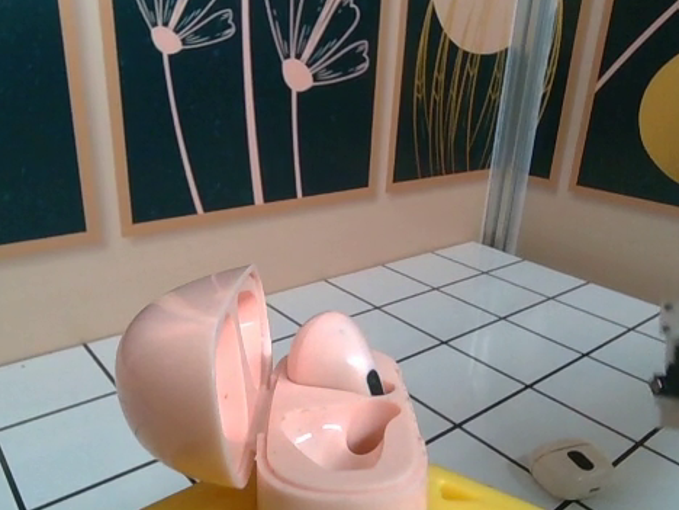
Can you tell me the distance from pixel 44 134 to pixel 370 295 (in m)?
0.388

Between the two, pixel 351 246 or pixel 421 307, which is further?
pixel 351 246

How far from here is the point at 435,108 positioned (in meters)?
0.778

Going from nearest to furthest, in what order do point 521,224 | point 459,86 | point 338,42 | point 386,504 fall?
point 386,504
point 338,42
point 459,86
point 521,224

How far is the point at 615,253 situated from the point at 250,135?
529 millimetres

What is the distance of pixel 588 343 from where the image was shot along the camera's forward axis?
604 mm

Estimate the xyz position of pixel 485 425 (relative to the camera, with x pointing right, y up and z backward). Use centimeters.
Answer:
(11.8, -13.8, -46.1)

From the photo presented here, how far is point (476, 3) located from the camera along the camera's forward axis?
77.2 centimetres

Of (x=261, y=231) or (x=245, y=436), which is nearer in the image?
(x=245, y=436)

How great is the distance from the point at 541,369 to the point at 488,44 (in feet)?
1.562

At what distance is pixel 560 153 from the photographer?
846 mm

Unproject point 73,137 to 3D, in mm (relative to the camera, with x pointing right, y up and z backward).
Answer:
(-230, 101, -494)

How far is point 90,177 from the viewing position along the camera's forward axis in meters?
0.512

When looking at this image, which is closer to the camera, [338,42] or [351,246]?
[338,42]

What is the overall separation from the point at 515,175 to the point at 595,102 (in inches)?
5.77

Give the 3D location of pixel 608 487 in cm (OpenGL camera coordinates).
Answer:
(19.0, -16.4, -39.9)

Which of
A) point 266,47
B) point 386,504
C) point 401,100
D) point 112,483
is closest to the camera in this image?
point 386,504

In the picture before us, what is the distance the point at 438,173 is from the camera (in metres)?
0.821

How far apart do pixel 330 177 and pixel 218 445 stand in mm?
641

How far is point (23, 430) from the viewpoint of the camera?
0.420 metres

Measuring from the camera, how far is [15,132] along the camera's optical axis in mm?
464

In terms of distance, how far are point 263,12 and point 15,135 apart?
0.262m

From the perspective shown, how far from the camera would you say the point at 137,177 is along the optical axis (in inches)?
21.24
